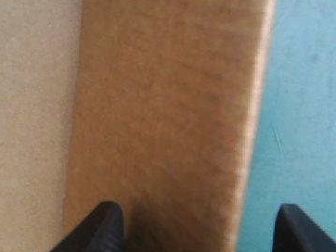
Who's farther from the camera here, the surface at column 56, row 136 or the box near column 178, row 55? Answer in a sentence. The surface at column 56, row 136 is the more distant one.
How far does the surface at column 56, row 136 sit from the box near column 178, row 55 in millimeters? Tell me briefly. Close to 102mm.
Distance of the surface at column 186, row 42 from the lens in millimeters? Tell me briefly. Depth: 104mm.
What's the distance from my viewpoint to the surface at column 208, row 101 in millimeters? Answer in a sentence. It's about 95mm away.
If I drew a straight line from the surface at column 235, row 166 to the surface at column 218, row 169, how long would it be in millimeters? Tell me briefly. Roughly 5mm in a straight line.
How far does the camera sit from the surface at column 298, row 232 in millimeters? Tell me briefly. Roughly 100mm from the viewpoint.
Can you tell how far the surface at column 235, row 166 is from the camera in millimeters? Answer in a sentence. The depth is 87mm.
